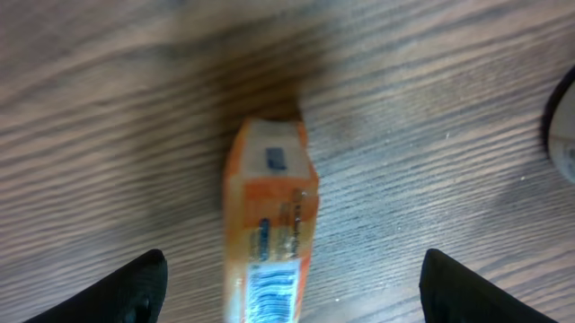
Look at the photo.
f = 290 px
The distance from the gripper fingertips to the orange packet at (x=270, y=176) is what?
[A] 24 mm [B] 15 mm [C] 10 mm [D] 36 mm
D
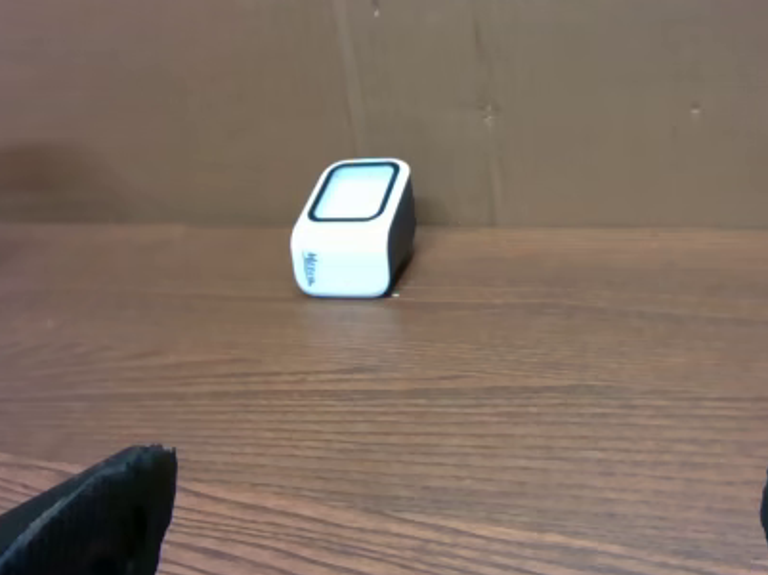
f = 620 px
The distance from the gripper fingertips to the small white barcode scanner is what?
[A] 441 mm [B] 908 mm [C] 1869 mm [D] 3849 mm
A
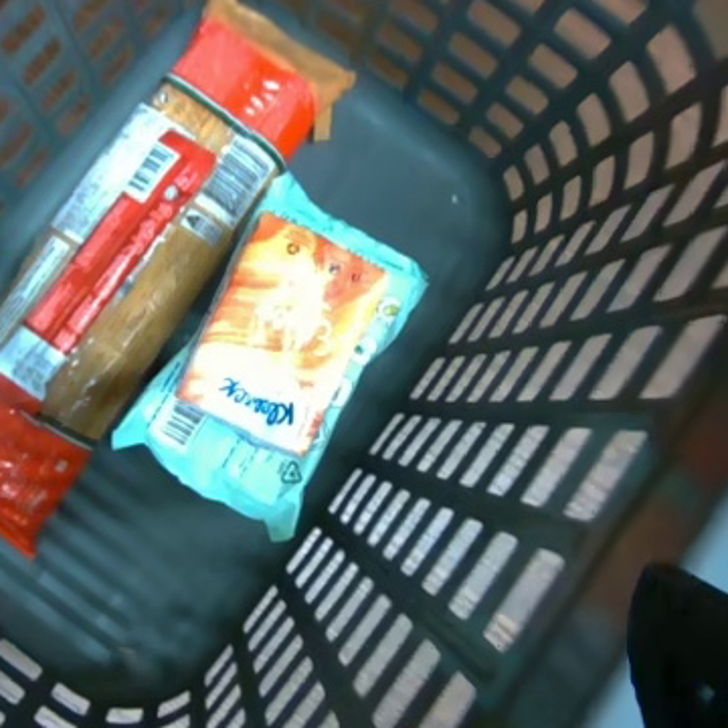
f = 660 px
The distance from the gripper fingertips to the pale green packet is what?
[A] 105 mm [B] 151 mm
B
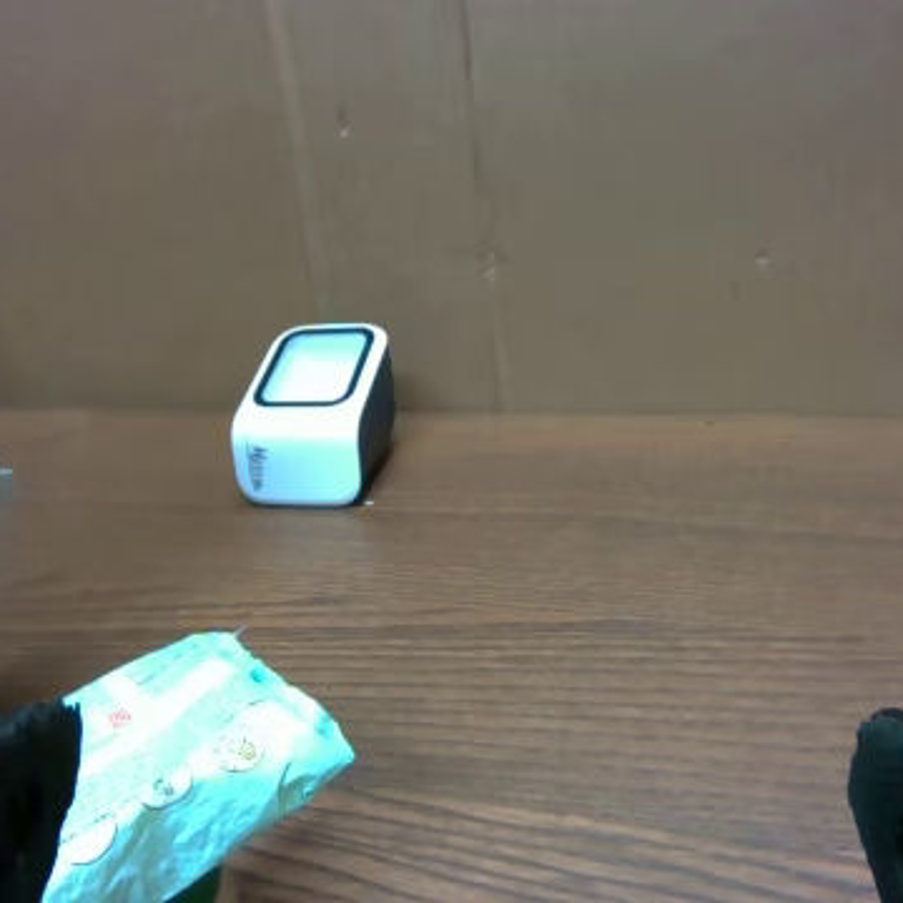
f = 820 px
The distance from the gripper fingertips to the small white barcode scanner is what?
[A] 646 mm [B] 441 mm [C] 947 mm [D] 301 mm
B
